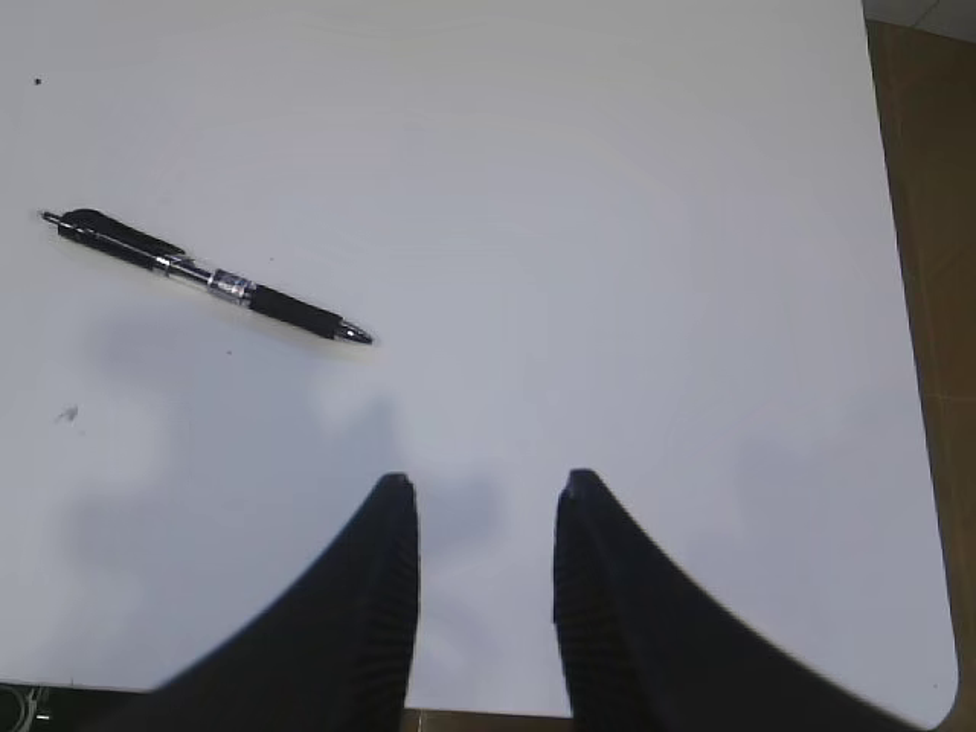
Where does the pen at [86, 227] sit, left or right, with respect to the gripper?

Hmm, left.

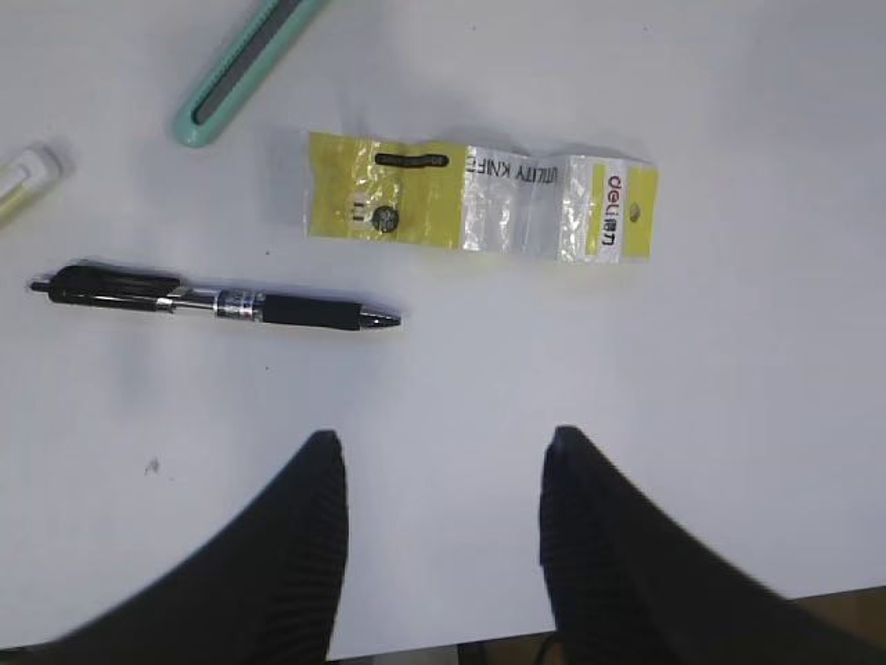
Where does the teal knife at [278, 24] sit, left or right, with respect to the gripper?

Hmm, left.

